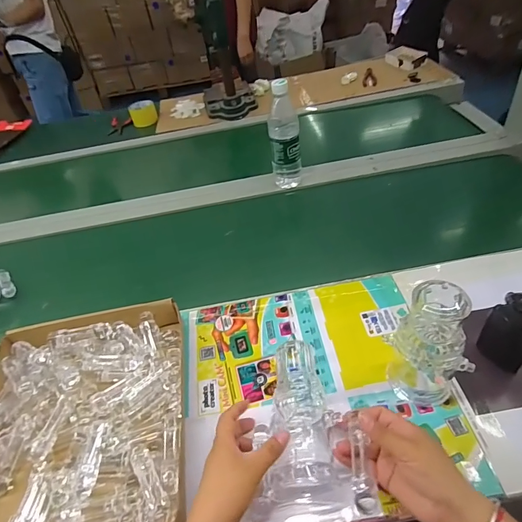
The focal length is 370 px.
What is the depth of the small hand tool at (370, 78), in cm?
124.4
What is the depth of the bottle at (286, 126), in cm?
79.7
